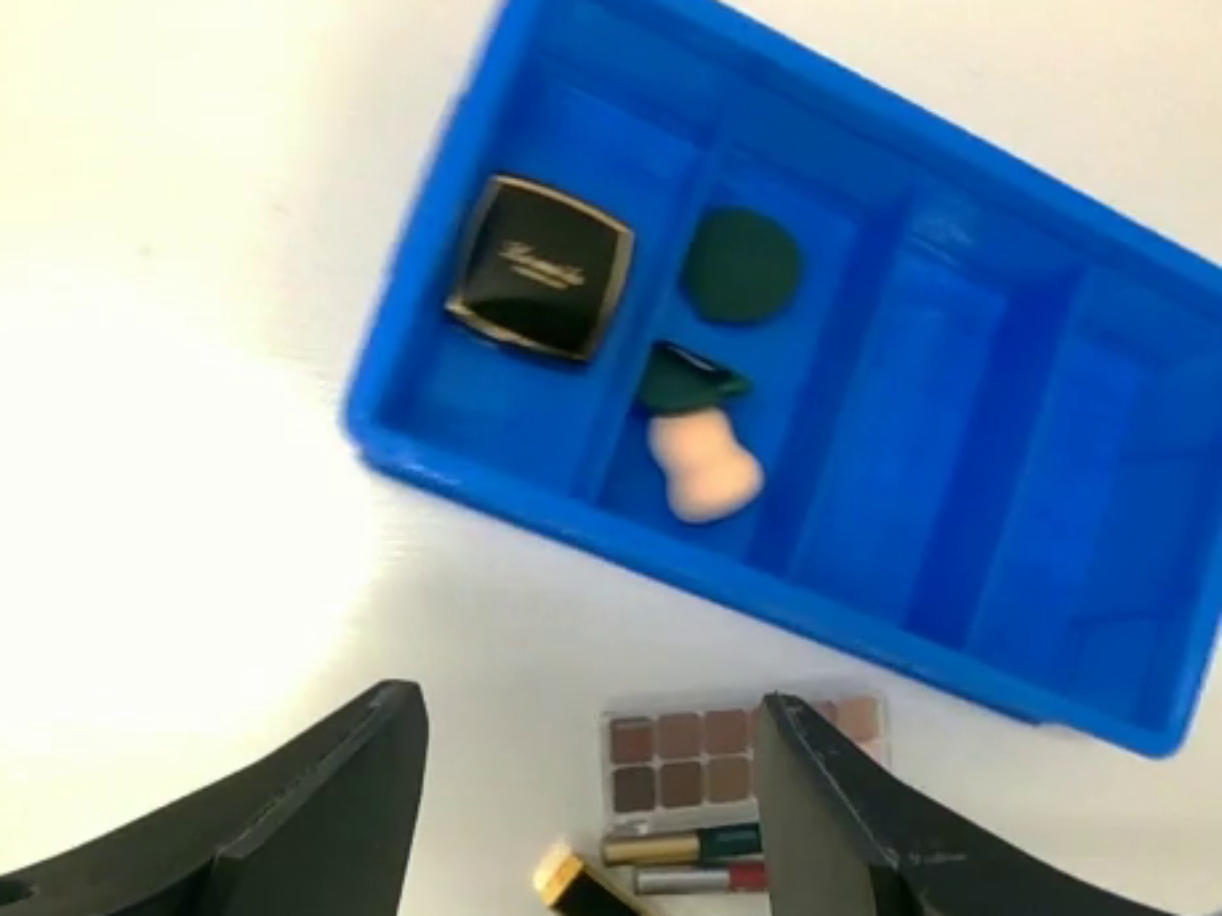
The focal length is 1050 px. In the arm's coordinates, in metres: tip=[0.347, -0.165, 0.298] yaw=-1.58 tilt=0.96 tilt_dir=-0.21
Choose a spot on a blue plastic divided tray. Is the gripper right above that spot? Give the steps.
Blue plastic divided tray: at (973, 477)
Going straight down, the gripper lands at: (424, 668)
Offset right in the picture: about 0.234 m
Offset up in the picture: about 0.084 m
Picture right, in the arm's axes = (cos(yaw), sin(yaw)) = (cos(-1.58), sin(-1.58)) = (-0.009, -1.000)
Picture up, in the arm's axes = (-sin(yaw), cos(yaw)) = (1.000, -0.009)
Move = offset right * picture right + offset up * picture up = 0.234 * (-0.009, -1.000) + 0.084 * (1.000, -0.009) = (0.082, -0.235) m
New position = tip + move = (0.347, -0.165) + (0.082, -0.235) = (0.429, -0.400) m
Length of the move = sqrt(0.082^2 + (-0.235)^2) = 0.249 m
Lined up (within 0.02 m)? 0.249 >= 0.02, so no
